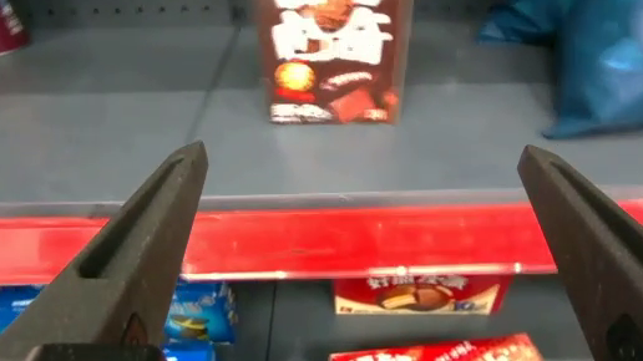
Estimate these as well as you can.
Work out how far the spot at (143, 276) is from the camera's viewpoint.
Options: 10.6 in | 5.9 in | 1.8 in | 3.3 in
3.3 in
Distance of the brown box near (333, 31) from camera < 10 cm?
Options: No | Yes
No
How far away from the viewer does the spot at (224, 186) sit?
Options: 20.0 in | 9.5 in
9.5 in
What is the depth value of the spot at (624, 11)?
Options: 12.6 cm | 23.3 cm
23.3 cm
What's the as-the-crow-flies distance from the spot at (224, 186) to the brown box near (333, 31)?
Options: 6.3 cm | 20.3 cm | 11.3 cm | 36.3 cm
11.3 cm
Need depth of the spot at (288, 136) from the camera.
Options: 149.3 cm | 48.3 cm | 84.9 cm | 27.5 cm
27.5 cm
